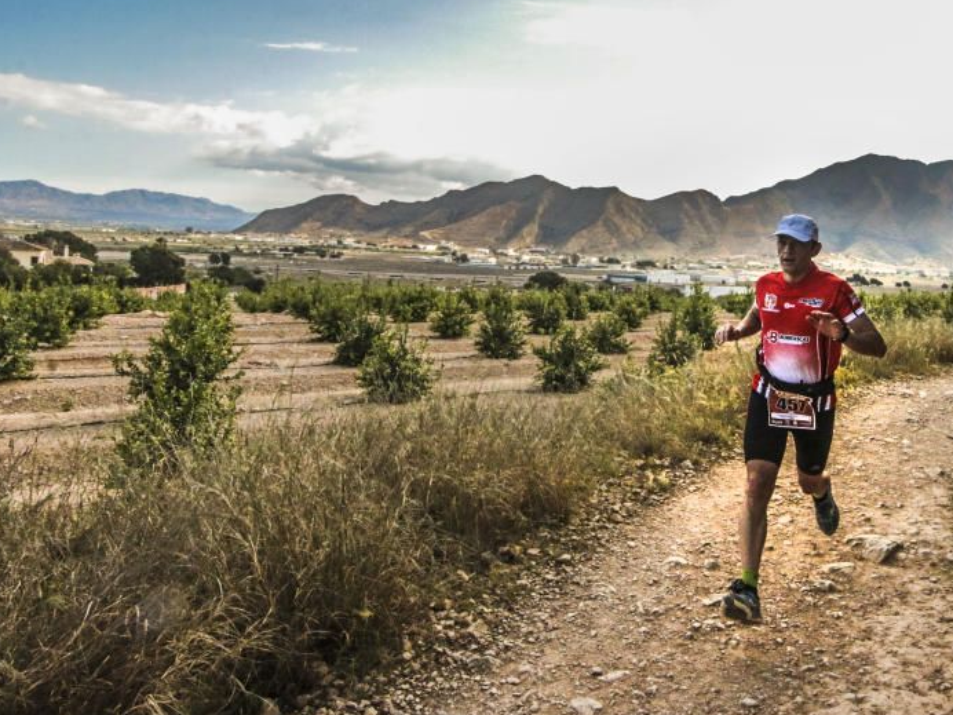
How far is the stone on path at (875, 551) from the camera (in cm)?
431.6
